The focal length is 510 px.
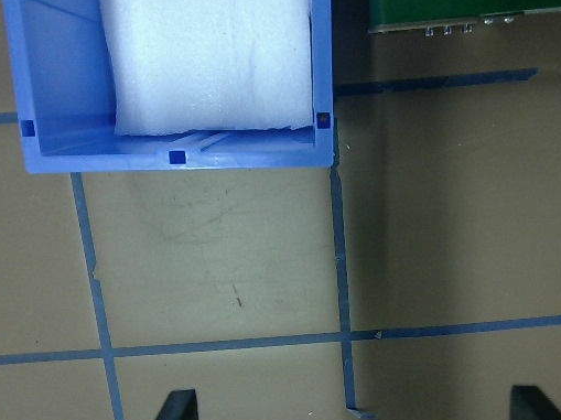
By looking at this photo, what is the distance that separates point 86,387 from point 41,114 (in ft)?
1.029

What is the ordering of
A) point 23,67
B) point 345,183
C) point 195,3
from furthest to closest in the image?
point 345,183 > point 195,3 > point 23,67

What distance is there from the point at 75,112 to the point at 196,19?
0.121 metres

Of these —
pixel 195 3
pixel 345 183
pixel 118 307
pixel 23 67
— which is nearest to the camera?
pixel 23 67

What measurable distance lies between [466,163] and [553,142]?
8.1 cm

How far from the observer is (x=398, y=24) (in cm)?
37.2

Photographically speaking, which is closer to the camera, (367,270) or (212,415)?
(367,270)

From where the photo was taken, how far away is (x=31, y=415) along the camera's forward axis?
54.7 cm

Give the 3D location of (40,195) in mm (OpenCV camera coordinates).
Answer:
(-226, -13, 495)

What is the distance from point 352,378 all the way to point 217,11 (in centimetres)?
36.7

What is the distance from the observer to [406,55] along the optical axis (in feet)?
1.466

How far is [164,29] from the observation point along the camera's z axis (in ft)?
1.382

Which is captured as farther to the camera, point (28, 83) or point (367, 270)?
point (367, 270)

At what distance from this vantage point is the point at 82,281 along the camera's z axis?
1.677 ft

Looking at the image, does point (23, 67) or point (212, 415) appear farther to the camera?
point (212, 415)

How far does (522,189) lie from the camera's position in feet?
1.526

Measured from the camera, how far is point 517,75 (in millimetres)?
444

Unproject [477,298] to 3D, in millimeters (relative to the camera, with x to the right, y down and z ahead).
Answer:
(193, 87, 490)

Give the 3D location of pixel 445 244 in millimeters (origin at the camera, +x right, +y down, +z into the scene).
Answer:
(158, 33, 481)

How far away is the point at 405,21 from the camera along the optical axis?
0.370 meters

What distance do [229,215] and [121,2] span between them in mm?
200

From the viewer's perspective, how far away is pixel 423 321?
49.8 cm

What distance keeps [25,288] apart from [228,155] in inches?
12.00
